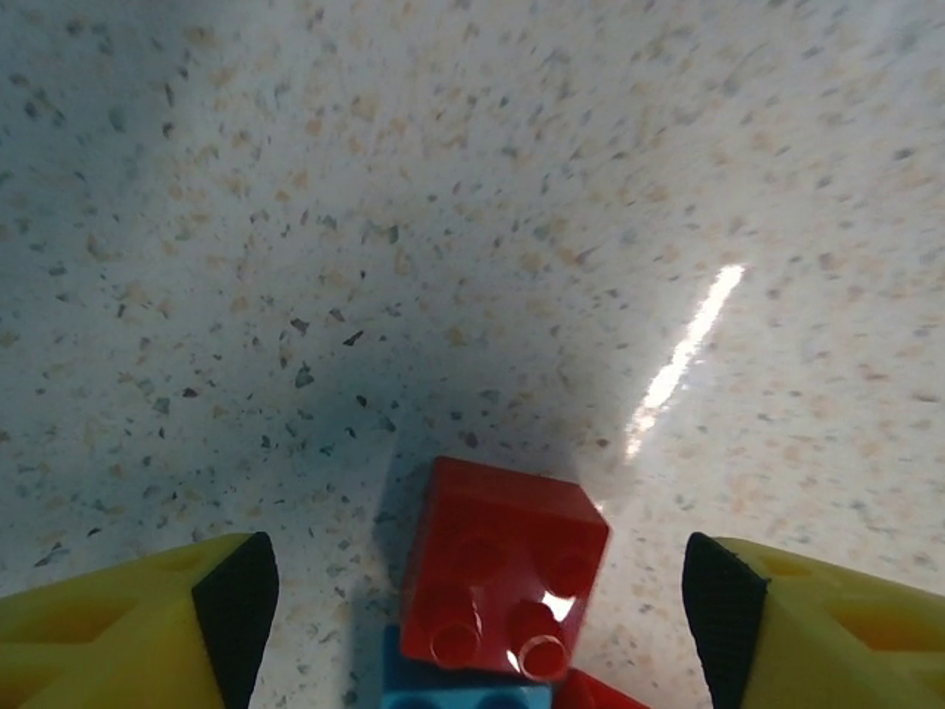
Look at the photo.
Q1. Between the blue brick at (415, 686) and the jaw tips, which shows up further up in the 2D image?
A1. the jaw tips

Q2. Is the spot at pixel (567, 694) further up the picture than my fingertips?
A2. no

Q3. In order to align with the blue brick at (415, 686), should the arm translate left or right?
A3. left

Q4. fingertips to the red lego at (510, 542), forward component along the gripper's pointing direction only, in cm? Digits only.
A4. 0.6

